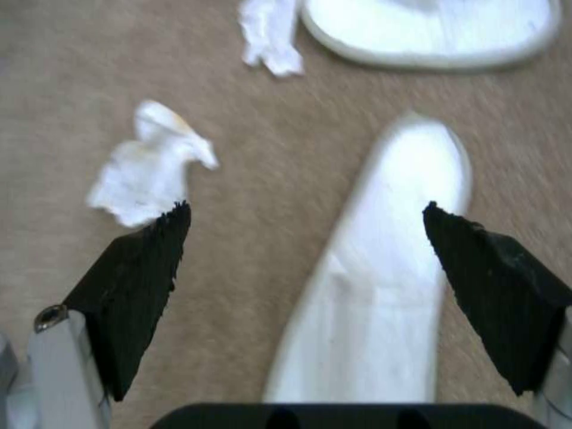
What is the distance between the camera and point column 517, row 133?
27.6 centimeters
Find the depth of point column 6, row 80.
40.3 centimeters
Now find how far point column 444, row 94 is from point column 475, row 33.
5.4 centimeters
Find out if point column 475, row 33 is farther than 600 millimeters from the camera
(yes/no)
no
